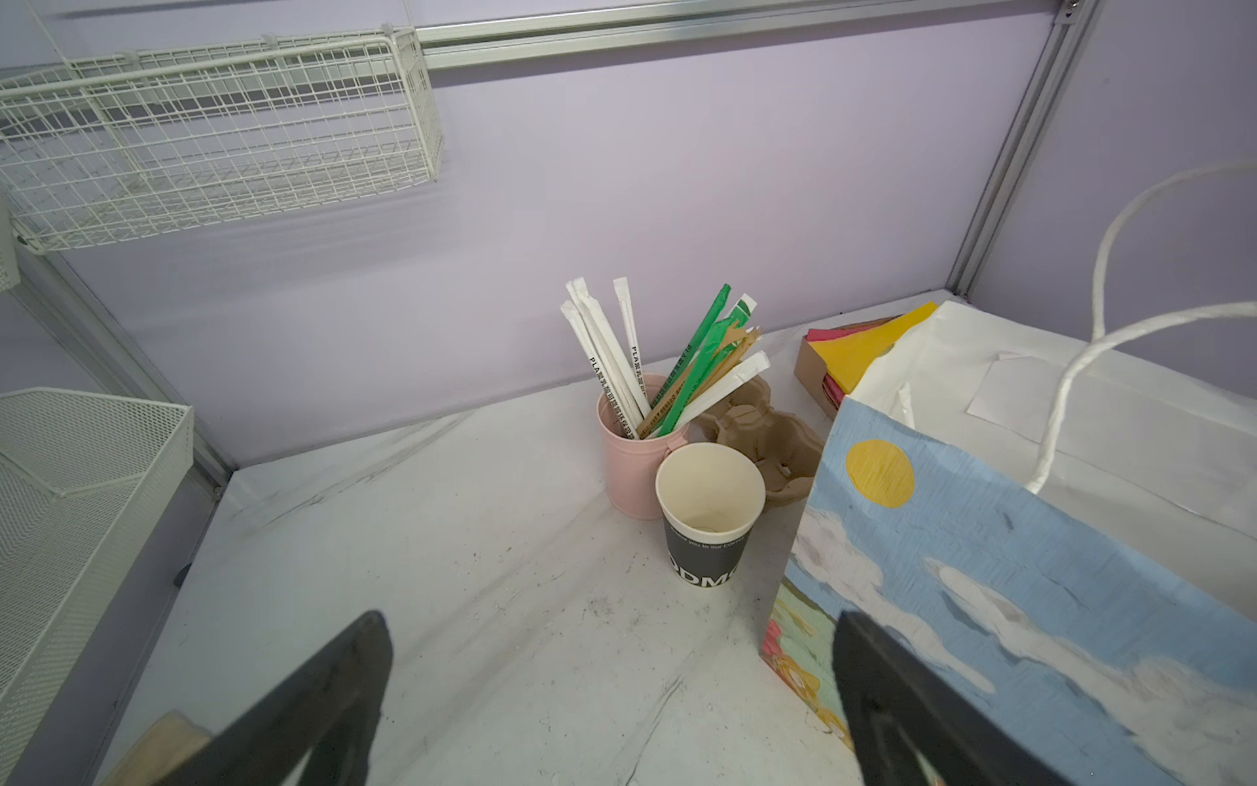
Query: If the camera's far clipping plane were pulled steadily inward, which of the yellow sun or the lidless black paper cup would get clipped first?
Result: the lidless black paper cup
Query: Relative to the lidless black paper cup, does the yellow sun belong to the background or the foreground of the shot?
Result: the foreground
